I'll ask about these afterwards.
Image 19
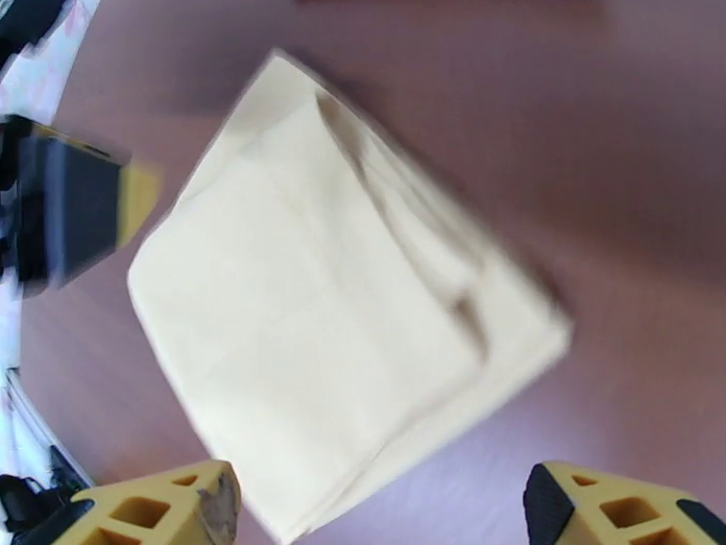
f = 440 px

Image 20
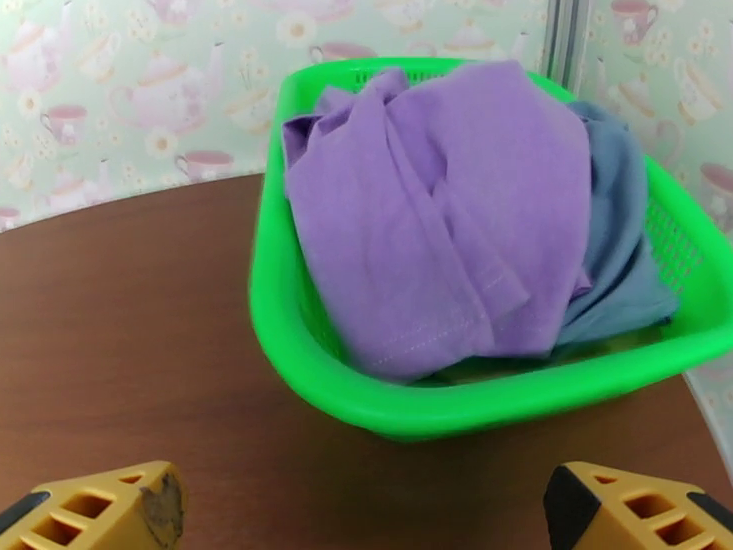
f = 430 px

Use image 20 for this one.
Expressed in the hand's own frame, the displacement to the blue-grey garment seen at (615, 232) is 132 millimetres right, 8 millimetres up and 142 millimetres forward.
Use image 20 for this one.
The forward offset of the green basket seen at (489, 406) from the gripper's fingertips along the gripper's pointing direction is 30 millimetres.
